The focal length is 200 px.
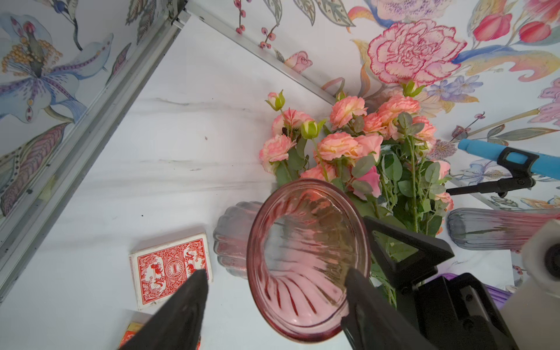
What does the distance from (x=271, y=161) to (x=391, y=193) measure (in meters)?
0.247

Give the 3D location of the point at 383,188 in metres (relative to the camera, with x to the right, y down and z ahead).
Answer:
(0.209, 0.033, 0.388)

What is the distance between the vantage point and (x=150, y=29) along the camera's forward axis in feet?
1.234

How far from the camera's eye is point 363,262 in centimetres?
14.7

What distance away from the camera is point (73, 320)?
0.231 meters

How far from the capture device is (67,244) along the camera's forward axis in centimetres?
24.2

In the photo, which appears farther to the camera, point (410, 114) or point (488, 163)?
point (488, 163)

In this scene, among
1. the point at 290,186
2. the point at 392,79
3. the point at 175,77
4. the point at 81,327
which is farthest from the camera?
the point at 392,79

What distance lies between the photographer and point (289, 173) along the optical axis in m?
0.327

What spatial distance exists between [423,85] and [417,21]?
4.19 inches

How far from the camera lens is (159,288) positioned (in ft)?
0.833

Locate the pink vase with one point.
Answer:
(305, 257)

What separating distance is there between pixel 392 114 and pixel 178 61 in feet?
1.289

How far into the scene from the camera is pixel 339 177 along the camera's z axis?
0.971 feet

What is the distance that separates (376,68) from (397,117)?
0.118 m

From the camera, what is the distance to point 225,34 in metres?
0.404

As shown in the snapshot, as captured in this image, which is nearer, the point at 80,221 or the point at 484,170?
the point at 80,221

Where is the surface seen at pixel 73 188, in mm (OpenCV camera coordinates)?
(-267, 22, 257)
